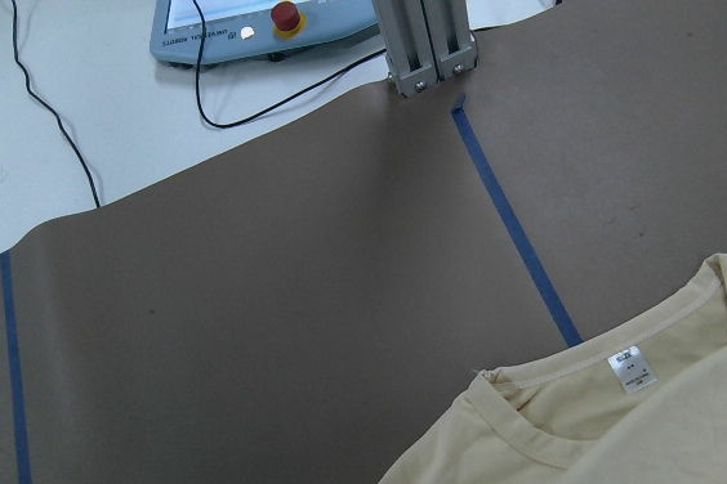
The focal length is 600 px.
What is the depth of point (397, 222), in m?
0.446
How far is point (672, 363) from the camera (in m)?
0.370
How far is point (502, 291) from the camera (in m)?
0.410
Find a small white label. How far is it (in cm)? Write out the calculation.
Location: (628, 363)
Edges: (621, 352), (643, 388)
Apparent span = √((643 - 621)² + (388 - 352)²) = 42 px
Actual span ≈ 2.6 cm
Distance = focal length × actual span / apparent span = 600 × 2.6 / 42 = 37.1 cm
